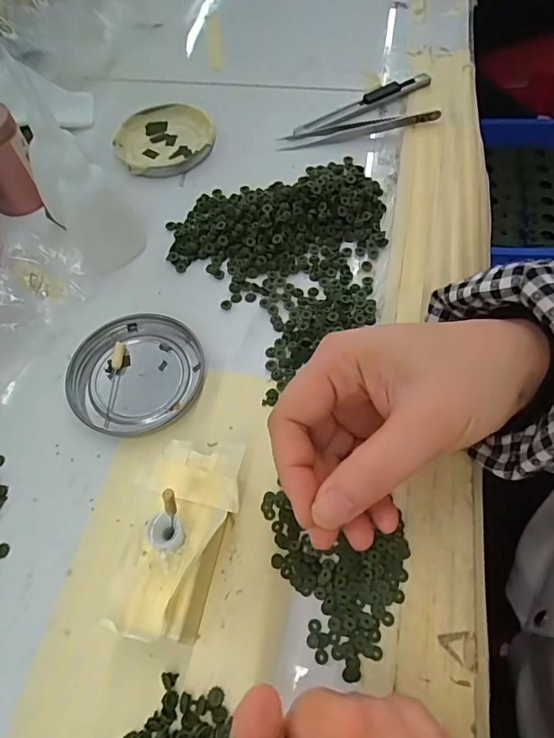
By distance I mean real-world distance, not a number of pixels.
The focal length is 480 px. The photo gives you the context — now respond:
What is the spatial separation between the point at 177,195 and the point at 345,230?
133mm

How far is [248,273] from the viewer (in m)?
0.323

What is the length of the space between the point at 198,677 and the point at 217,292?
0.705 feet

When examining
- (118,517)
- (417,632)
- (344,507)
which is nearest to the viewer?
(344,507)

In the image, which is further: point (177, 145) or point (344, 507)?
point (177, 145)

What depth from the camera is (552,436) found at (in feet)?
0.674

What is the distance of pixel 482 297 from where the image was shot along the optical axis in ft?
0.736

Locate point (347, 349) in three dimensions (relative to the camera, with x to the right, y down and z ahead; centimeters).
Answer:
(2.9, -0.8, 20.4)

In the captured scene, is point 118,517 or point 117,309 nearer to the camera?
point 118,517

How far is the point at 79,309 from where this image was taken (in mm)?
320

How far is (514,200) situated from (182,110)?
791mm

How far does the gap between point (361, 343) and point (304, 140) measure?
0.824 feet

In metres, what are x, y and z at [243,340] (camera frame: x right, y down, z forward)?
(-0.021, -0.018, 0.301)

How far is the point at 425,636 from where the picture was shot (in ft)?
0.715

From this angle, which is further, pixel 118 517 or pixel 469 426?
pixel 118 517

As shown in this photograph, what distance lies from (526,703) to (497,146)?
103.5cm

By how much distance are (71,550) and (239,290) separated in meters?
0.180

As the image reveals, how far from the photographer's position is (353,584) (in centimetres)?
22.8

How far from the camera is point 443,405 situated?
0.615ft

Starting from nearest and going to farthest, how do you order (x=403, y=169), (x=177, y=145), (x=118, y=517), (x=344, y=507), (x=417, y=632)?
1. (x=344, y=507)
2. (x=417, y=632)
3. (x=118, y=517)
4. (x=403, y=169)
5. (x=177, y=145)

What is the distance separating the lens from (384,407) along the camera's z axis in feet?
0.665

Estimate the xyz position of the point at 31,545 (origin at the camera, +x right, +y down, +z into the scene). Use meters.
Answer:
(-0.126, 0.091, 0.249)

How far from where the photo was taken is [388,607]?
0.224 metres
